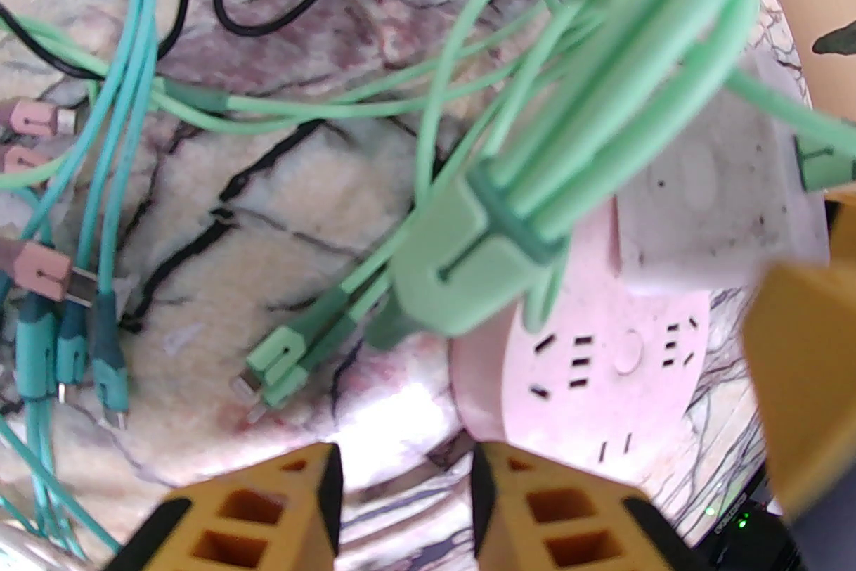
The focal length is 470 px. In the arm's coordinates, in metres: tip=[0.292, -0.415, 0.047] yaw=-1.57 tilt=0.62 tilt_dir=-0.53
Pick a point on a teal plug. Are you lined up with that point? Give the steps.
Teal plug: at (107, 360)
Spot straight below the gripper: (341, 397)
Error right in the picture: about -0.064 m
Error up in the picture: about 0.013 m
Picture right, in the arm's axes = (cos(yaw), sin(yaw)) = (cos(-1.57), sin(-1.57)) = (0.001, -1.000)
Picture up, in the arm's axes = (-sin(yaw), cos(yaw)) = (1.000, 0.001)
Move = error right * picture right + error up * picture up = -0.064 * (0.001, -1.000) + 0.013 * (1.000, 0.001) = (0.013, 0.064) m
New position = tip + move = (0.292, -0.415) + (0.013, 0.064) = (0.305, -0.351) m
Length of the move = sqrt(0.013^2 + 0.064^2) = 0.065 m
Lined up (within 0.02 m)? 0.065 >= 0.02, so no
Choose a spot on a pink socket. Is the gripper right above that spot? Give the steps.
Pink socket: at (592, 393)
Spot straight below the gripper: (341, 397)
Error right in the picture: about 0.066 m
Error up in the picture: about 0.000 m
Picture right, in the arm's axes = (cos(yaw), sin(yaw)) = (cos(-1.57), sin(-1.57)) = (0.001, -1.000)
Picture up, in the arm's axes = (-sin(yaw), cos(yaw)) = (1.000, 0.001)
Move = error right * picture right + error up * picture up = 0.066 * (0.001, -1.000) + 0.000 * (1.000, 0.001) = (0.000, -0.066) m
New position = tip + move = (0.292, -0.415) + (0.000, -0.066) = (0.292, -0.481) m
Length of the move = sqrt(0.000^2 + (-0.066)^2) = 0.066 m
Lined up (within 0.02 m)? 0.066 >= 0.02, so no
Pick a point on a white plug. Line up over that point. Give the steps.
White plug: at (720, 208)
Spot straight below the gripper: (341, 397)
Error right in the picture: about 0.070 m
Error up in the picture: about 0.051 m
Picture right, in the arm's axes = (cos(yaw), sin(yaw)) = (cos(-1.57), sin(-1.57)) = (0.001, -1.000)
Picture up, in the arm's axes = (-sin(yaw), cos(yaw)) = (1.000, 0.001)
Move = error right * picture right + error up * picture up = 0.070 * (0.001, -1.000) + 0.051 * (1.000, 0.001) = (0.051, -0.070) m
New position = tip + move = (0.292, -0.415) + (0.051, -0.070) = (0.343, -0.485) m
Length of the move = sqrt(0.051^2 + (-0.070)^2) = 0.087 m
Lined up before moving (within 0.02 m)? 0.087 >= 0.02, so no
